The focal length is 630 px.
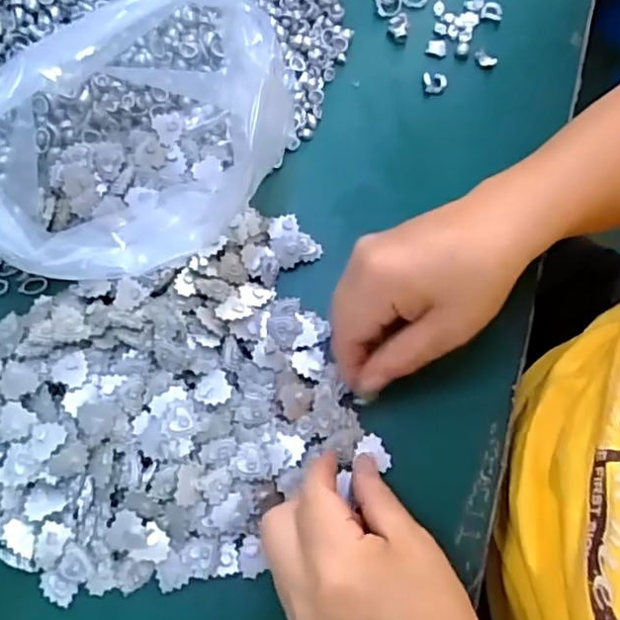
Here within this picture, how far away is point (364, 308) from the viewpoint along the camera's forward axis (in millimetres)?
310

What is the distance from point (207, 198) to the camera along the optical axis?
37.5cm

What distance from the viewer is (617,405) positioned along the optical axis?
28.3 centimetres

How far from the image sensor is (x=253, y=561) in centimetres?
33.1

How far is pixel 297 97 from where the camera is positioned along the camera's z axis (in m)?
0.41

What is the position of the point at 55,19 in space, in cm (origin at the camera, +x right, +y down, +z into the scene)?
(-16.4, -18.7, 37.7)

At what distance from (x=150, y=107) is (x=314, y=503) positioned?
0.26 m

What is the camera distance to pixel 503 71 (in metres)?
0.44

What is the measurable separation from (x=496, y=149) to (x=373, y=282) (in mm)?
169

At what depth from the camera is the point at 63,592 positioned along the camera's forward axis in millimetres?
319

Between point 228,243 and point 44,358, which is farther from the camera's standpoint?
point 228,243

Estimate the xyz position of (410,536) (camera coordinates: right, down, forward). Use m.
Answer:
(0.044, 0.099, 0.293)

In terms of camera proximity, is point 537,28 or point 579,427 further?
point 537,28

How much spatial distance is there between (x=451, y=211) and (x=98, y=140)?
216 millimetres

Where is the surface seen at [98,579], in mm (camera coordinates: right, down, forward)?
(-107, 134, 321)

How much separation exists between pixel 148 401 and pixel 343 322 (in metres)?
0.11

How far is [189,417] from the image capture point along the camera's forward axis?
325mm

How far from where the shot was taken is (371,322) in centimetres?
31.2

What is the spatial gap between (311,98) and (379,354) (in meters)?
0.19

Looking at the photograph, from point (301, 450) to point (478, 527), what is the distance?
10.1cm

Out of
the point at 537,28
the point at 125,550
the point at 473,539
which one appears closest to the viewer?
the point at 125,550

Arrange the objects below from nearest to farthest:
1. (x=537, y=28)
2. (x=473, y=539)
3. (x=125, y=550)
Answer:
(x=125, y=550), (x=473, y=539), (x=537, y=28)

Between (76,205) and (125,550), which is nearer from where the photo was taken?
(125,550)
